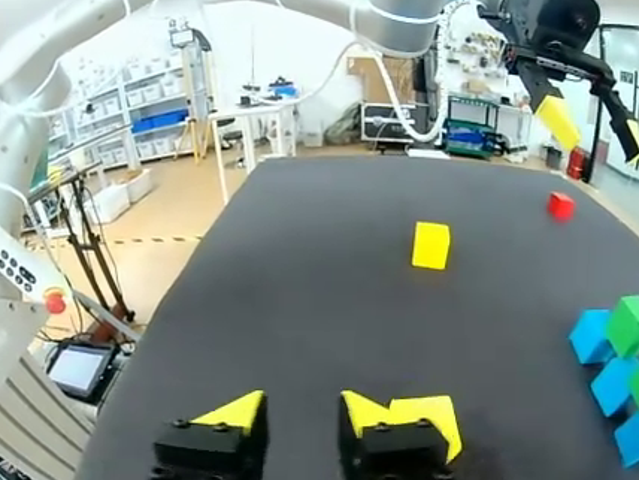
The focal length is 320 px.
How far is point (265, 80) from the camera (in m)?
3.458
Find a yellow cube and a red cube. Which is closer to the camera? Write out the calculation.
Yellow cube: at (432, 238), depth: about 25.7 cm
Red cube: at (562, 205), depth: about 34.3 cm
Depths: 25.7 < 34.3
Closer to the camera: yellow cube
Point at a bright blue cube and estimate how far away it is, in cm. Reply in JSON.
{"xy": [581, 335], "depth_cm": 17.1}
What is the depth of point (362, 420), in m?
0.089
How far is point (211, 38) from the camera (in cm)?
311.8
